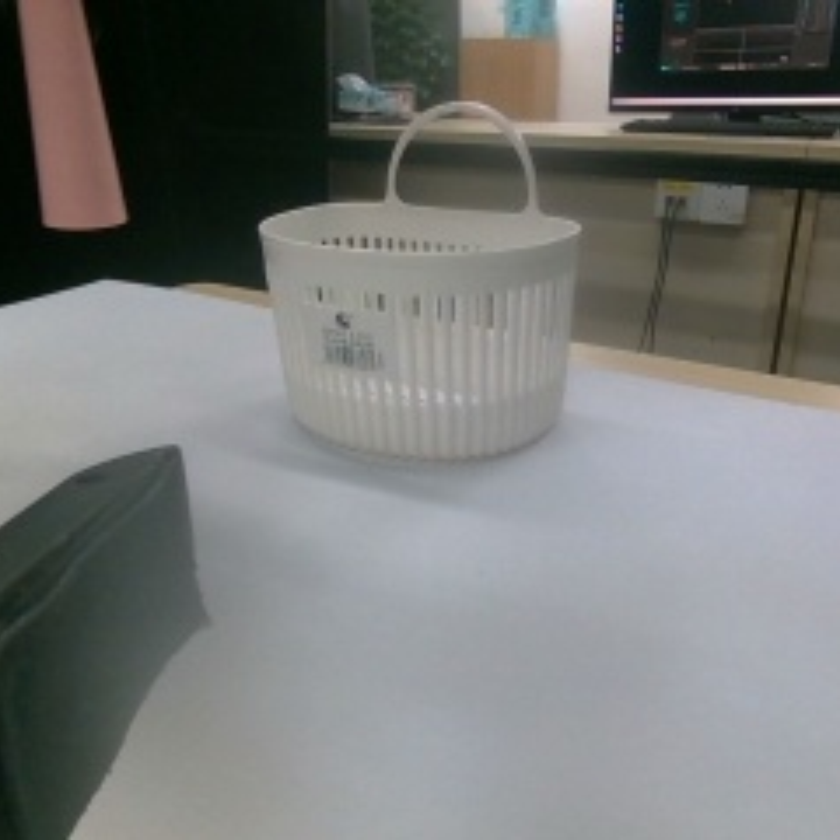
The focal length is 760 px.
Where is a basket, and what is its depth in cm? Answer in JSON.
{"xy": [418, 288], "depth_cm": 31.9}
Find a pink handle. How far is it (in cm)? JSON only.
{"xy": [68, 117], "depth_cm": 28.6}
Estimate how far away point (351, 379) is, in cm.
34.7
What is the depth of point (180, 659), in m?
0.24
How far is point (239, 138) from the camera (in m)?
1.34
